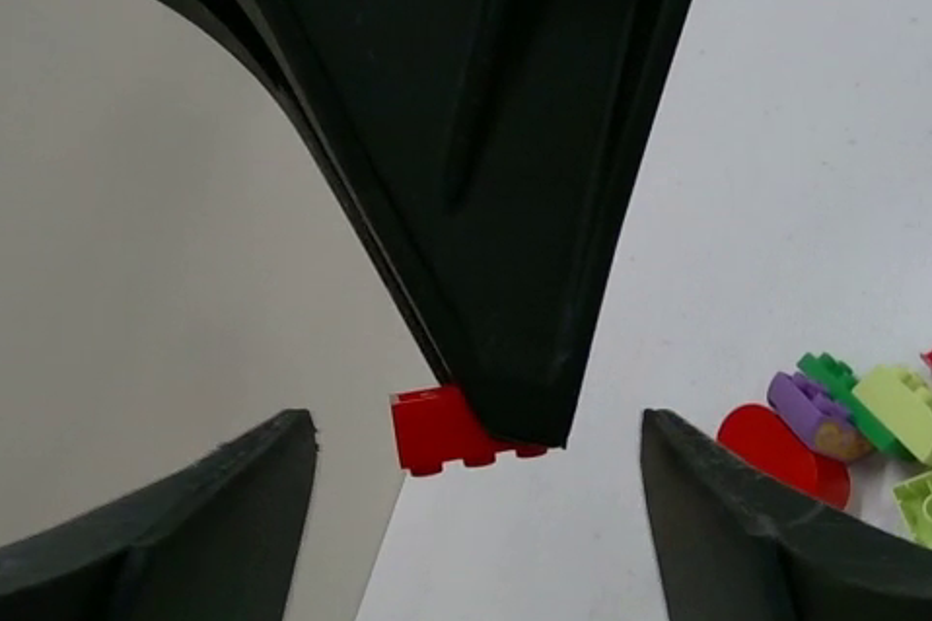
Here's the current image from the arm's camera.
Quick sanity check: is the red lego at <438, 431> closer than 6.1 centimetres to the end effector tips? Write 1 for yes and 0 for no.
1
